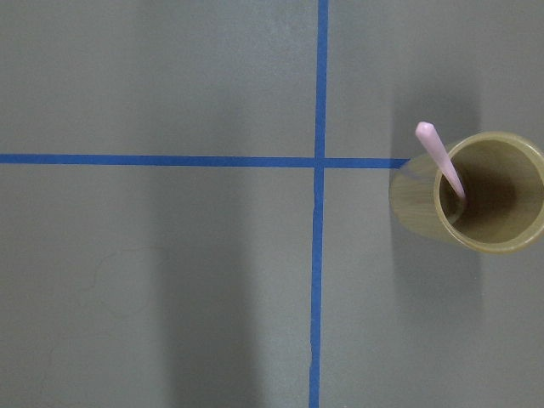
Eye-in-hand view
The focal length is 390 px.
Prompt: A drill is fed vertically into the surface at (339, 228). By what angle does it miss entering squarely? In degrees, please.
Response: 0

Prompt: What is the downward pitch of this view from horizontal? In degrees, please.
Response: 87

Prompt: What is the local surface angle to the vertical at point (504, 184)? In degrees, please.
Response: 0

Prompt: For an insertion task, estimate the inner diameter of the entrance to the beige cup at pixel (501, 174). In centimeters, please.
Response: 7

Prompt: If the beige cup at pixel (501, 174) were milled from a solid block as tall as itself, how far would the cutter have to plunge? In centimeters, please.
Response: 12

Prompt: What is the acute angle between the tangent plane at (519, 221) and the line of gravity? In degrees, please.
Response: 0

